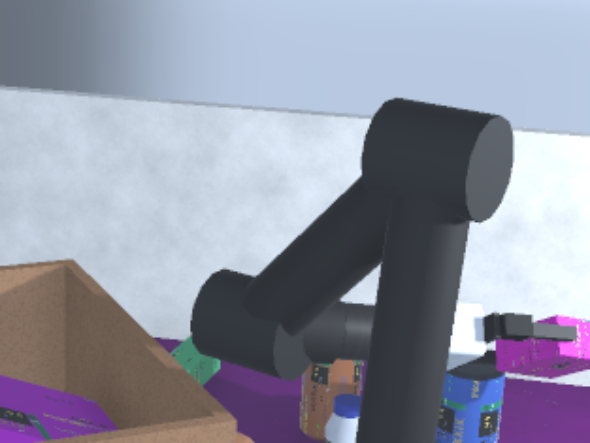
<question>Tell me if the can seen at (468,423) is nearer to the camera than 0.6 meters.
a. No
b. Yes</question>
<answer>a</answer>
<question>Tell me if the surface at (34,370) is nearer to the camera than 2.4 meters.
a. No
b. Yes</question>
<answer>b</answer>
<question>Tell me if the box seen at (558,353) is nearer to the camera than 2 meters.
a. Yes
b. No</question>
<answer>a</answer>
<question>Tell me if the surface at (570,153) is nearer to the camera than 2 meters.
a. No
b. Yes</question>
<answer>b</answer>
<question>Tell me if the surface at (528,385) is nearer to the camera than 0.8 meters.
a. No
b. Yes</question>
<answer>a</answer>
